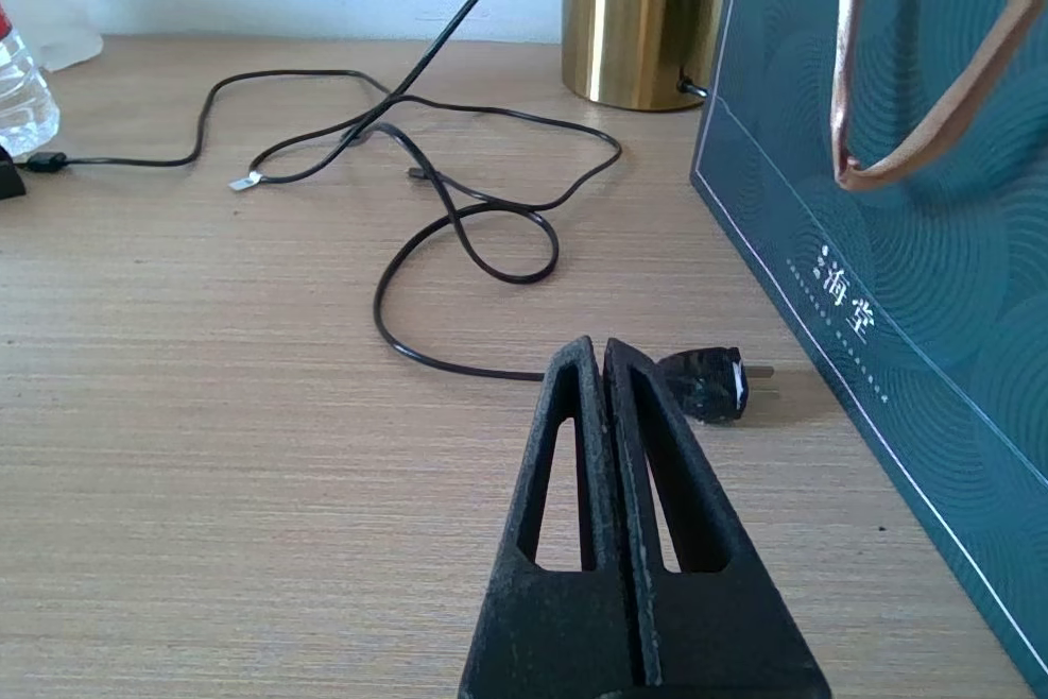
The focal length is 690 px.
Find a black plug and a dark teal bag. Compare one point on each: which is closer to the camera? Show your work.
Black plug: pixel (706, 373), depth ≈ 27.0 cm
Dark teal bag: pixel (994, 288), depth ≈ 20.2 cm
Compare the depths: 20.2 < 27.0
Answer: dark teal bag
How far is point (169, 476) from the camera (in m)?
0.26
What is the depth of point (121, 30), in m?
0.55
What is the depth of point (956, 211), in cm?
21.1
